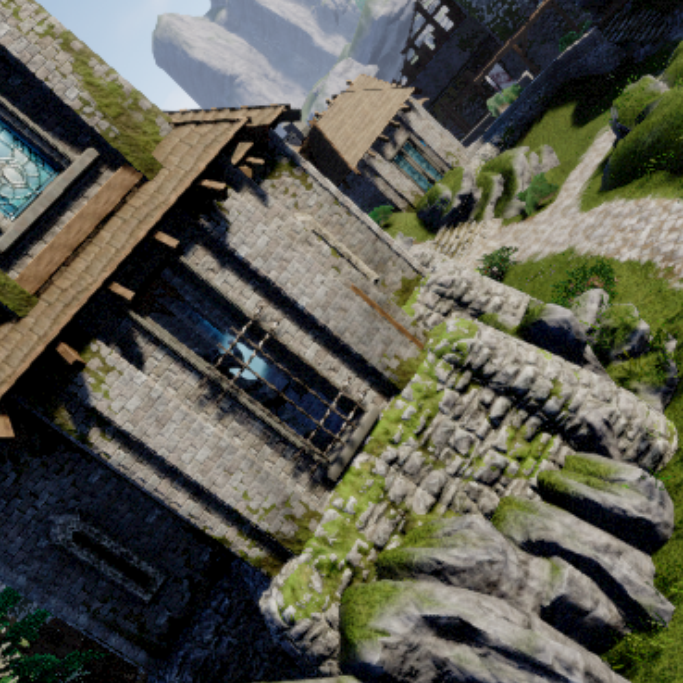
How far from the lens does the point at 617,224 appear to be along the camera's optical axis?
65.4ft

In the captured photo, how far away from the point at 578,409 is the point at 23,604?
67.2 meters

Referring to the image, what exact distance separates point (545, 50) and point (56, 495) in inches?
2246

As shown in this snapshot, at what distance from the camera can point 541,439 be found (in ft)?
40.2

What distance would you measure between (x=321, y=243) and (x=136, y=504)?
691cm

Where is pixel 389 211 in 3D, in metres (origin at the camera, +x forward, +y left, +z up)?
(33.99, -2.57, 7.09)

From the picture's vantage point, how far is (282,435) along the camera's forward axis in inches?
435

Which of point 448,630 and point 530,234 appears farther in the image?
point 530,234

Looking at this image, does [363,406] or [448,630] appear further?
[363,406]

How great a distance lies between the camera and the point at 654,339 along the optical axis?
14.9 metres

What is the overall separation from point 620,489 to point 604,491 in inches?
11.2

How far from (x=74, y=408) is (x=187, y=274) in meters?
3.16

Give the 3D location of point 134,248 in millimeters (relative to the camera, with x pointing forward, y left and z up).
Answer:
(10119, 3589, 1563)

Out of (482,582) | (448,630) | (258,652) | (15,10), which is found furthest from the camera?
(258,652)

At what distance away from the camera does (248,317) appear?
10973 millimetres

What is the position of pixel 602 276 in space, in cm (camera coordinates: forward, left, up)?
(1776, -742, 178)

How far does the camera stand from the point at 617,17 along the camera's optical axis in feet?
115

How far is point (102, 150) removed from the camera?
423 inches

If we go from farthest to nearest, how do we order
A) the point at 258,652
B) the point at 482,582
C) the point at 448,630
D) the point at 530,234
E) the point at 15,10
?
the point at 530,234 → the point at 258,652 → the point at 15,10 → the point at 482,582 → the point at 448,630

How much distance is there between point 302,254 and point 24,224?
16.2ft

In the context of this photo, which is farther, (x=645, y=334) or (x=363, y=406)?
(x=645, y=334)

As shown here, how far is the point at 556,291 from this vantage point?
720 inches
